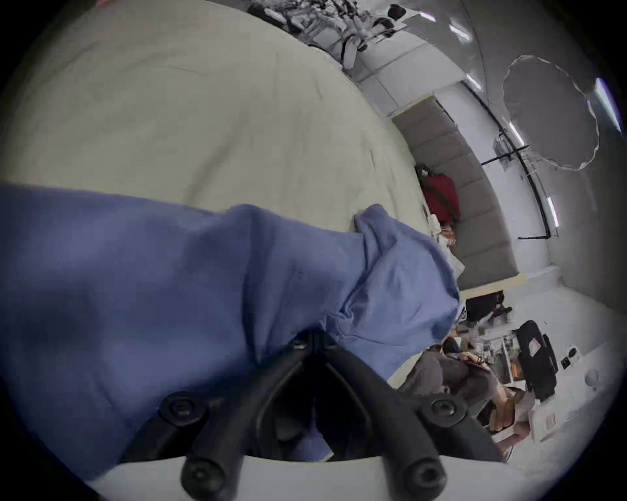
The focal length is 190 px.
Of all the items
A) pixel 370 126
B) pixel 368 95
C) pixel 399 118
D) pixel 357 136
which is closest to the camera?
pixel 357 136

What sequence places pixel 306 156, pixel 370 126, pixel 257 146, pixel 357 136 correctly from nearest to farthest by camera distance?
pixel 257 146
pixel 306 156
pixel 357 136
pixel 370 126

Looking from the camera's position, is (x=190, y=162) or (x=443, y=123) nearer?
(x=190, y=162)

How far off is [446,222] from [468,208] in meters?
0.171

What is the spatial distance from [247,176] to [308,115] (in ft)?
0.425

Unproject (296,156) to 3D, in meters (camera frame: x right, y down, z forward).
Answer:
(-0.014, -0.078, 0.141)

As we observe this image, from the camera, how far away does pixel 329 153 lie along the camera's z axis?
0.182 meters

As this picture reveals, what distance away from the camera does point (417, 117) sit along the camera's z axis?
810 mm

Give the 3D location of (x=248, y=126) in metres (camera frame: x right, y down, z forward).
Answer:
(-0.047, -0.090, 0.109)

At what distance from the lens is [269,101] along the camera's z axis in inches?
5.28

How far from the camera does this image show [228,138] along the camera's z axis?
0.315 feet

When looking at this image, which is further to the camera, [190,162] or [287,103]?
[287,103]

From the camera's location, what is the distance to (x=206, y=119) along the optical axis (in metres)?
0.088

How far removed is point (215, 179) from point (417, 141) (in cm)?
113.5

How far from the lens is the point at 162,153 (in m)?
0.068

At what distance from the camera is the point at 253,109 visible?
0.117 metres

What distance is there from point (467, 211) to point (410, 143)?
507 mm

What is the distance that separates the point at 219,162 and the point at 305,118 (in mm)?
128

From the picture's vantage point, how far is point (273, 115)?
0.131 m

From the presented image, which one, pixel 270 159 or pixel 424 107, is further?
pixel 424 107

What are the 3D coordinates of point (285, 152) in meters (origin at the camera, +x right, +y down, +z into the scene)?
(-0.022, -0.078, 0.132)

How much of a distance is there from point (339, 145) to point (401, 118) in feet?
3.640

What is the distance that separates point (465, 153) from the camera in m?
0.641
